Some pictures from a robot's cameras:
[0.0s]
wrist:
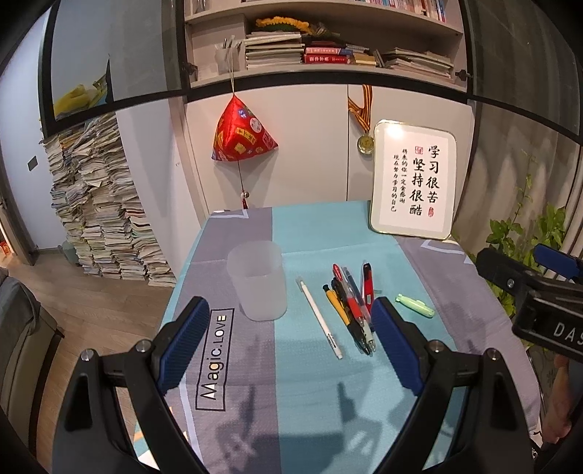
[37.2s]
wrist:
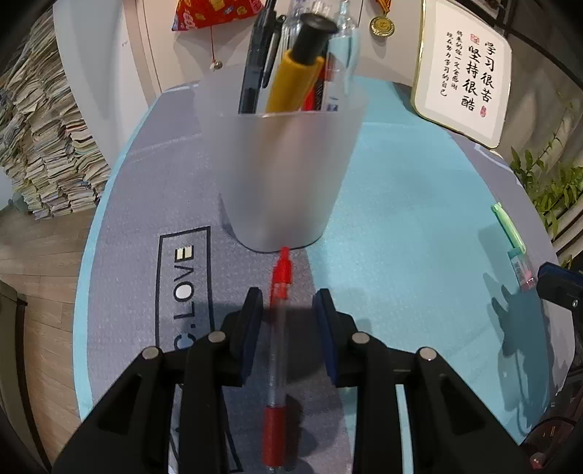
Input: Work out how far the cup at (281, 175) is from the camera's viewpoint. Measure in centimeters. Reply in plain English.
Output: Somewhere near 8.4 cm.
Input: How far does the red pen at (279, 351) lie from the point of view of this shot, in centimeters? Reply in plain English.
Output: Approximately 10.8 cm.
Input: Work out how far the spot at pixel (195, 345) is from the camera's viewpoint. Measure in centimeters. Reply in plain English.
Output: The spot at pixel (195, 345) sits about 7.1 cm away.
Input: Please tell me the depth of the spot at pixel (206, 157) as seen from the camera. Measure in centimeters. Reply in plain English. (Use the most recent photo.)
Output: About 18.5 cm from the camera.
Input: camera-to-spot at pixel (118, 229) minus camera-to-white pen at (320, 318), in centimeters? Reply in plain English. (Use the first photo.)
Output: 59.7 cm.
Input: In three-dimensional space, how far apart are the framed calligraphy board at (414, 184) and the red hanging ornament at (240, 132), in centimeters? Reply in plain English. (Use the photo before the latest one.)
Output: About 43.7 cm, straight-line.
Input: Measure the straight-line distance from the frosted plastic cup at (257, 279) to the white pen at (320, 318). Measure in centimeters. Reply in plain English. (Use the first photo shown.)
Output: Just about 11.5 cm.
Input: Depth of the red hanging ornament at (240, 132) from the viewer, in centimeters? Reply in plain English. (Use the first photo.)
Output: Depth: 53.0 cm.
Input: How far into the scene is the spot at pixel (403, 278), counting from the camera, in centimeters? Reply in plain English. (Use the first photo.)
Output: The camera is 34.9 cm from the spot at pixel (403, 278).
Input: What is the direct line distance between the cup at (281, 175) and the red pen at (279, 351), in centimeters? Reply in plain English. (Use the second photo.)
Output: I'd say 8.8 cm.
